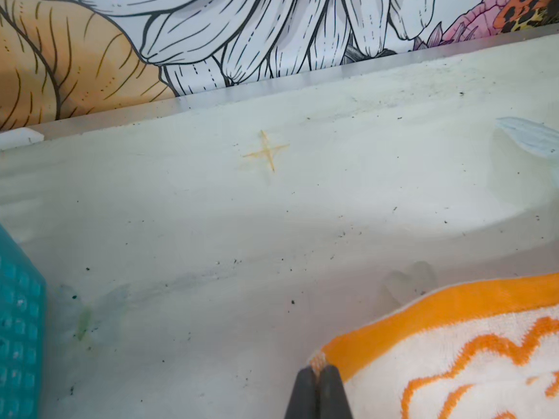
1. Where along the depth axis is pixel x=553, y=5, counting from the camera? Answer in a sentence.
It's 303mm away.
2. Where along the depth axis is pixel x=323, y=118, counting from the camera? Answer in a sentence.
It's 256mm away.
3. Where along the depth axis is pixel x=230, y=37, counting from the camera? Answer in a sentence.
It's 260mm away.
